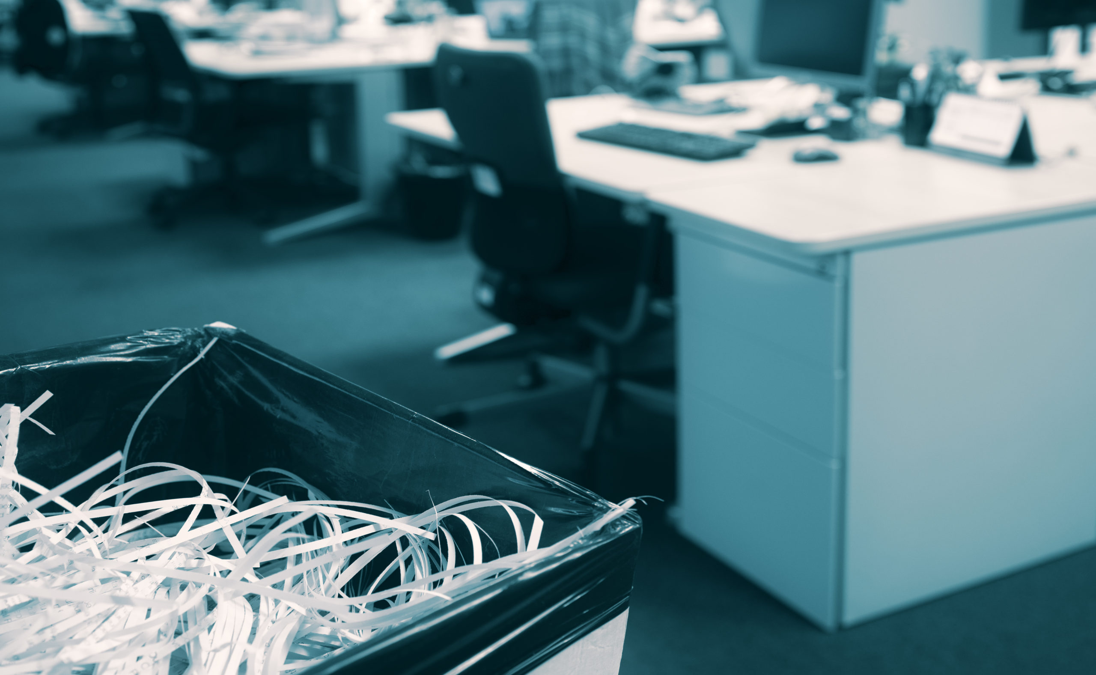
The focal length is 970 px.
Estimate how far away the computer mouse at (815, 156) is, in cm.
190.0
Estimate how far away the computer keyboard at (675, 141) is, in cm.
205.3
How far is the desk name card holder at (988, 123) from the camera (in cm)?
184.3
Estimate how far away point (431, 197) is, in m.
4.02
